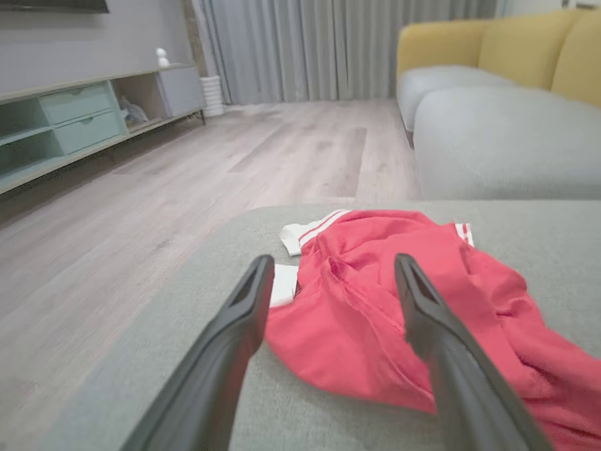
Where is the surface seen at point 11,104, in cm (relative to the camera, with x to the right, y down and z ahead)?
(-135.9, -57.1, 153.6)

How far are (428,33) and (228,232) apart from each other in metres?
2.64

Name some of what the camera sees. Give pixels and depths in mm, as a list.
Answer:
- sofa (526, 138): 631 mm
- low cabinet (56, 118): 1586 mm

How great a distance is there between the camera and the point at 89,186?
5.678 feet

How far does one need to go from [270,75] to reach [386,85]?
128.4cm

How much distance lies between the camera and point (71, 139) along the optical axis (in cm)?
166.7

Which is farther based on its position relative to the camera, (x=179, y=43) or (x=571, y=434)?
(x=179, y=43)

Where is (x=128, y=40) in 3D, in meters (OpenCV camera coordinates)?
(-1.281, -1.386, 2.430)

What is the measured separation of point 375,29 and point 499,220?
3.39 m

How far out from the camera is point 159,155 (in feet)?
6.95

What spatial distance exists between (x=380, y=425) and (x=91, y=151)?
203.1cm

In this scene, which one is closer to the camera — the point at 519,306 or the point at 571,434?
the point at 571,434

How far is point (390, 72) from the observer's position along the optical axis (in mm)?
3211

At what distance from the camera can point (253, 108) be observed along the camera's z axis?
3.36 m

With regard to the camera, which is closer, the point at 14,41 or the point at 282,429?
the point at 282,429

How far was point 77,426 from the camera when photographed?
21.9 cm

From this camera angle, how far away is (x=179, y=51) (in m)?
3.00

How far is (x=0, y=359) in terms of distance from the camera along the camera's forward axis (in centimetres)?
75.0
